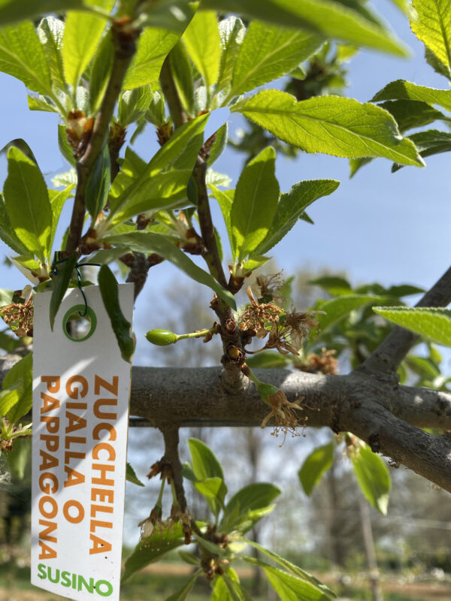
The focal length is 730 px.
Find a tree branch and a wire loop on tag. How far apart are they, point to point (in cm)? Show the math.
Tree branch: at (101, 125), depth: about 22.2 cm
Wire loop on tag: at (78, 276), depth: about 28.6 cm
Gap in the image plane: about 4.8 cm
Depth gap = 28.6 - 22.2 = 6.4 cm
Total distance = sqrt(gap in the image plane^2 + depth gap^2) = sqrt(4.8^2 + 6.4^2) = 8.0 cm
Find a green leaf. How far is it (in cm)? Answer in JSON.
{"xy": [330, 125], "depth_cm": 25.3}
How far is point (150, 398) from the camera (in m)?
0.342
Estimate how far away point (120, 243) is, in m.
0.246
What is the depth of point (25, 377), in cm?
30.2
